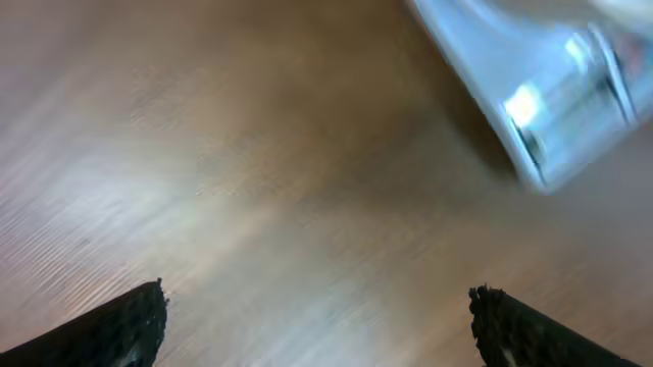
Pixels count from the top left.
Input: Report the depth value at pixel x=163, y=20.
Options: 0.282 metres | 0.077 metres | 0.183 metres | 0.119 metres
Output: 0.183 metres
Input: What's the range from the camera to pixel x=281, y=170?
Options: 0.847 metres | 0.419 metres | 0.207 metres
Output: 0.207 metres
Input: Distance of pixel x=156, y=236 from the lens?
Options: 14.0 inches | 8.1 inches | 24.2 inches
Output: 8.1 inches
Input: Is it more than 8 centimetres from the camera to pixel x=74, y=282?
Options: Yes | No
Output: Yes
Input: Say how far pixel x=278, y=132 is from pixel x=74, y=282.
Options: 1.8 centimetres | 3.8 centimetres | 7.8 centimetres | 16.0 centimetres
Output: 16.0 centimetres
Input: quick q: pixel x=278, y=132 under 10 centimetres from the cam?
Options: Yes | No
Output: No
